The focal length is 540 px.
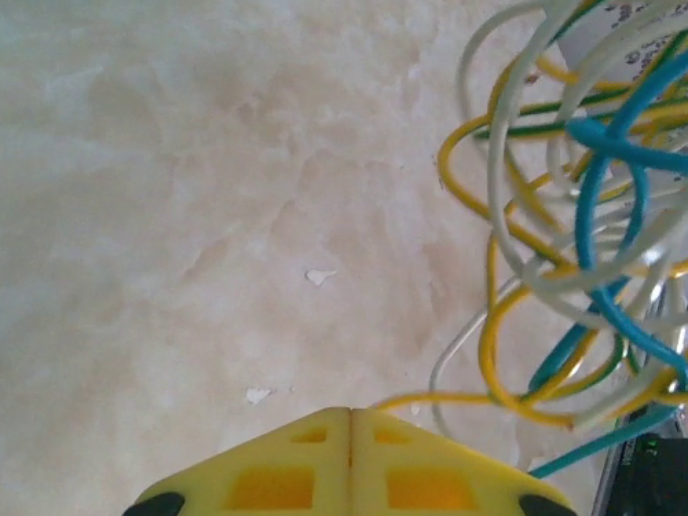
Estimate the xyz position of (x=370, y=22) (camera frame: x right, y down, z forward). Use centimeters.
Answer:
(1.4, -12.4, 28.0)

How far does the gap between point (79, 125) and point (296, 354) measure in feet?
0.33

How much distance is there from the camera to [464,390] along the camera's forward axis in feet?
0.85

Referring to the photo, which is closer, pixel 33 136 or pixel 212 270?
pixel 33 136

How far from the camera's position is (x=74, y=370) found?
0.451ft

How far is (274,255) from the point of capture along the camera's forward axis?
0.20 metres

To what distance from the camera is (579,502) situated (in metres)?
0.31

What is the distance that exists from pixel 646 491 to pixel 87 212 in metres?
0.39

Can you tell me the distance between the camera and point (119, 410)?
0.14m

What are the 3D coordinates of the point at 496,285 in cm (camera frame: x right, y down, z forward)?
(8.3, 1.5, 29.6)

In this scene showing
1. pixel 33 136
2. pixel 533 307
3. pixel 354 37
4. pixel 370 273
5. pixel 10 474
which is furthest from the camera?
pixel 533 307

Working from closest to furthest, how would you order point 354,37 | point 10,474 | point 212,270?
point 10,474, point 212,270, point 354,37

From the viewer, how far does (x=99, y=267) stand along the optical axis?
0.486 ft

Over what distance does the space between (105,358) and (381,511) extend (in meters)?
0.11

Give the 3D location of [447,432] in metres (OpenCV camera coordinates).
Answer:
(0.046, 0.077, 0.242)

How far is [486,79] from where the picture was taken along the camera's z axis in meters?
0.37

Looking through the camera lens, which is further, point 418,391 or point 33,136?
point 418,391

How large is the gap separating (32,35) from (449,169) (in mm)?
199

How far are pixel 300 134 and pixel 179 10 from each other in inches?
2.51

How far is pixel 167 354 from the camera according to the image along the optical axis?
0.16m

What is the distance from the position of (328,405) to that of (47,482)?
0.09 metres

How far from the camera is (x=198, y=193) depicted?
0.18 meters

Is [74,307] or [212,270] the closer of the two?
[74,307]
